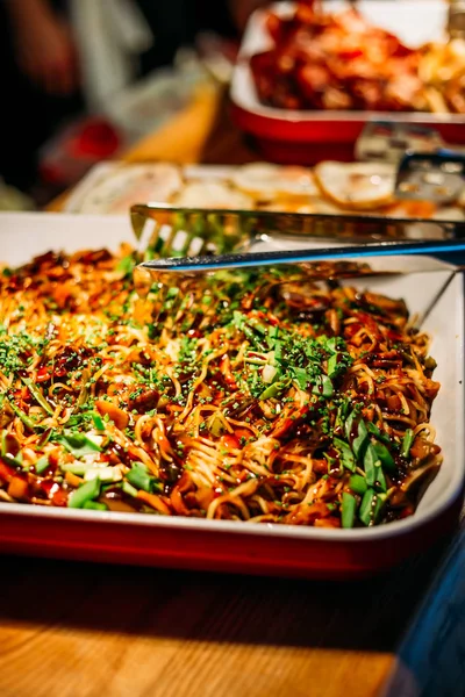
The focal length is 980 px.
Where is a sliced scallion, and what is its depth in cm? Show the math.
Position in the image: (371, 465)
Endpoints: (371, 443), (371, 486)
Apparent size = 486 - 443 = 43 px
Actual size: about 2.4 cm
Distance from the camera = focal length * actual size / apparent size = 980 * 2.4 / 43 = 54.7 cm
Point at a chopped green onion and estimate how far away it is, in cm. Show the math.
Position in the image: (78, 444)
Endpoints: (56, 438), (100, 451)
Apparent size = sqrt((100 - 56)^2 + (451 - 438)^2) = 46 px
Actual size: about 2.7 cm
Distance from the camera = focal length * actual size / apparent size = 980 * 2.7 / 46 = 57.5 cm
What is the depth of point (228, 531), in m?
0.502
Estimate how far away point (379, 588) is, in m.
0.550
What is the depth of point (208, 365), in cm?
61.8
